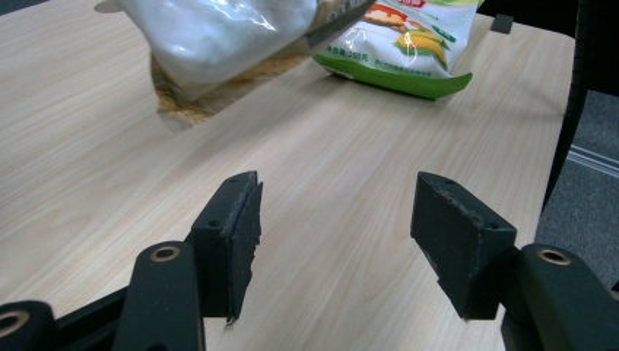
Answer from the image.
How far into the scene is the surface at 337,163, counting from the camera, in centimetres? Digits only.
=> 23.0
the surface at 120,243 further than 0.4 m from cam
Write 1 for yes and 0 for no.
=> 0
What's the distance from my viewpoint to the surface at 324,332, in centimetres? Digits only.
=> 15.8
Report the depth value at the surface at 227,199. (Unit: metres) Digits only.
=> 0.084
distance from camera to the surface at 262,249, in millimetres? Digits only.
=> 186
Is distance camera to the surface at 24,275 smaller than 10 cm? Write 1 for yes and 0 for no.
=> 0
